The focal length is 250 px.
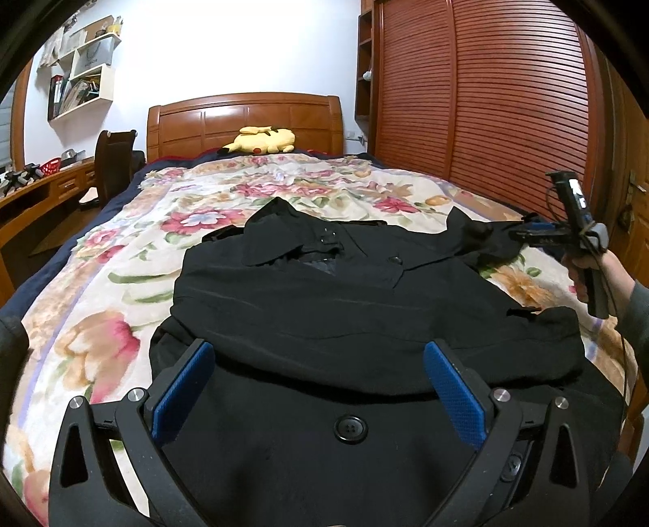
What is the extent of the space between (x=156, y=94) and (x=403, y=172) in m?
1.688

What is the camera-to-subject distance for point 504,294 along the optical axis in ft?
0.935

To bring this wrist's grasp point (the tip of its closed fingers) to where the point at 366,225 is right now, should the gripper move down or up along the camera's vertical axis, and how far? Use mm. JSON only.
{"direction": "up", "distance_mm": 126}

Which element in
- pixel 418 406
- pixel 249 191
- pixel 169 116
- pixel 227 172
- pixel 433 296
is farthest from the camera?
pixel 169 116

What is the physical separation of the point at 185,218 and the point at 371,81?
4.827 ft

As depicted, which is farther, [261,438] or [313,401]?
[313,401]

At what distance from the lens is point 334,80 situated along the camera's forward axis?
1492 millimetres

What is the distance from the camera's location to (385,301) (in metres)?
0.277

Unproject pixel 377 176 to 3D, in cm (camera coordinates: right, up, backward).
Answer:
(23.7, 39.5, -95.9)

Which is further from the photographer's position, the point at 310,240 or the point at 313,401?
the point at 310,240

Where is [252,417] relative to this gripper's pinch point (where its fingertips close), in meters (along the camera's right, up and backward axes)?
(-0.047, -0.068, -0.025)

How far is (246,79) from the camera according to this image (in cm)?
131.1

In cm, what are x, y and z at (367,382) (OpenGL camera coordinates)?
(3.7, -8.3, -17.6)

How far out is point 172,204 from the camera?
63.5 centimetres

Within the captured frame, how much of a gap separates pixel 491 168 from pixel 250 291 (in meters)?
0.985

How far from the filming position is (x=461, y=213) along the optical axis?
1.380 feet

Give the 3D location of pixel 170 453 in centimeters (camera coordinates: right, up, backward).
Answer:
(-9.8, -11.9, -11.3)

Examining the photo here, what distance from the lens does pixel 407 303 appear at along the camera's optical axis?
0.270 m

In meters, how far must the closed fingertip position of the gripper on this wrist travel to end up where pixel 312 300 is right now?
0.141

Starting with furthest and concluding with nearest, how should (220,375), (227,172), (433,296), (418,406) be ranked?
(227,172) → (433,296) → (220,375) → (418,406)

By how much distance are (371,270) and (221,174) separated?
1002 mm

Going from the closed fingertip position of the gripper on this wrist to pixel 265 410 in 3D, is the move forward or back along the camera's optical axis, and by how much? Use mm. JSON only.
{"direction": "forward", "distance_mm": 31}

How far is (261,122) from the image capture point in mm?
1440

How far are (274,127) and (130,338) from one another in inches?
64.65

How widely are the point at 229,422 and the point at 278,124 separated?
69.00 inches

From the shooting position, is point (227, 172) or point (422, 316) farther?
point (227, 172)

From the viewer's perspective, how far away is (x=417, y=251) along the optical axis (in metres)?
0.384
